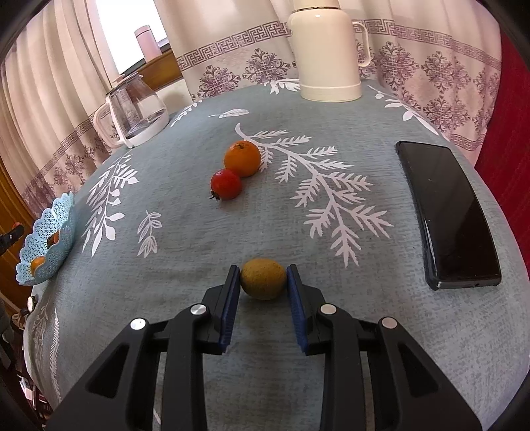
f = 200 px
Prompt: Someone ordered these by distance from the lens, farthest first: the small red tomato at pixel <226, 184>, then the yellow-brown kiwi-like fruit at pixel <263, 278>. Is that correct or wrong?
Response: Correct

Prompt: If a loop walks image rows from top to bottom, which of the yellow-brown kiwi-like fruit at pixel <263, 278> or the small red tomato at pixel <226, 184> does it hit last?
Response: The yellow-brown kiwi-like fruit

